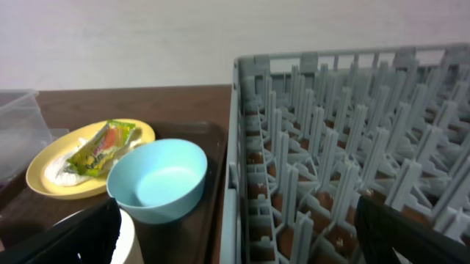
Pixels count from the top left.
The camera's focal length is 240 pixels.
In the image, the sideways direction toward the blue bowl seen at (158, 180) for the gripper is left.
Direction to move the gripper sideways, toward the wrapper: left.
